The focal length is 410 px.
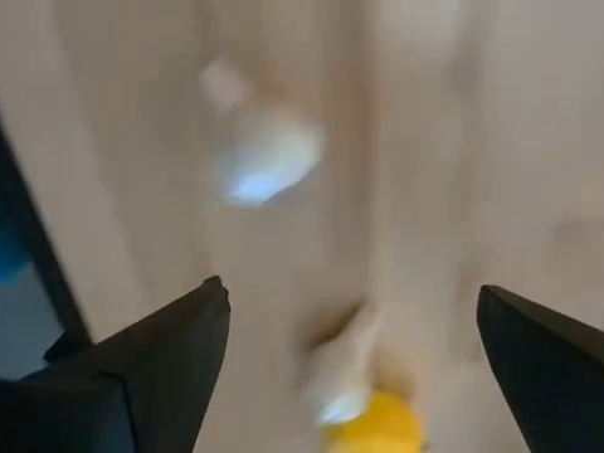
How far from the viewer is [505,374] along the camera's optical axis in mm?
92

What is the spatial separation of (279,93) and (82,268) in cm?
15.7

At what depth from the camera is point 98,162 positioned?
210 millimetres

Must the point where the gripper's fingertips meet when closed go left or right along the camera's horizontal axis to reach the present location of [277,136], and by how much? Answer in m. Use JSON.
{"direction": "left", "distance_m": 0.025}

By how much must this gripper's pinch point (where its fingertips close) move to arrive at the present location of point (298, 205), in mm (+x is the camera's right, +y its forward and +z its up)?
(-17, 102, 29)

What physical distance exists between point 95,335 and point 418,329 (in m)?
0.21

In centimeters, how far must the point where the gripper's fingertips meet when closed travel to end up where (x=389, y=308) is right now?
13.6

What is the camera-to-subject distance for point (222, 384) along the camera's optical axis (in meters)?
0.28

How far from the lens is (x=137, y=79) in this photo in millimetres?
188

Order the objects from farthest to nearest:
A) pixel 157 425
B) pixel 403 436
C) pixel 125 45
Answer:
1. pixel 403 436
2. pixel 125 45
3. pixel 157 425

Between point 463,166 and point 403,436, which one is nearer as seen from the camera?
point 463,166

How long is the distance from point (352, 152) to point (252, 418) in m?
0.21

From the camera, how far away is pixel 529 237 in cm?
20.6

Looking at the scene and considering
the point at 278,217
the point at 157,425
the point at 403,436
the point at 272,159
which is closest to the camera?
the point at 157,425

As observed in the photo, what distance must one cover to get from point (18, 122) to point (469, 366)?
0.28m

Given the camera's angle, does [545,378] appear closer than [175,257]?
Yes

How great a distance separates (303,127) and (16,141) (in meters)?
0.15

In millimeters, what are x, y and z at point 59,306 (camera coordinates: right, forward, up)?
(-151, 261, -50)

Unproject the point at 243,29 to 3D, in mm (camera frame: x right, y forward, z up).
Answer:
(-25, 173, 83)

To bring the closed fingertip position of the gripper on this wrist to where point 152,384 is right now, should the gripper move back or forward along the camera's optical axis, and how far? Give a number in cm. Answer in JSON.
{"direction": "back", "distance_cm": 4.2}

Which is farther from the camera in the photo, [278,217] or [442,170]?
[278,217]

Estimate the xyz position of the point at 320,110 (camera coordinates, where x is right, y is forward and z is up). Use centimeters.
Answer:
(0.9, 18.6, 5.3)

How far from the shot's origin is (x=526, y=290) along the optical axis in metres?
0.22

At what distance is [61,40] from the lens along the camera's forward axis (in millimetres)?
183

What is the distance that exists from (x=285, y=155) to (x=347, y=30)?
0.06 metres

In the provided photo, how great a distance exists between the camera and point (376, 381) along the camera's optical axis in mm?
266

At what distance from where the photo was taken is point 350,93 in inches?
7.14
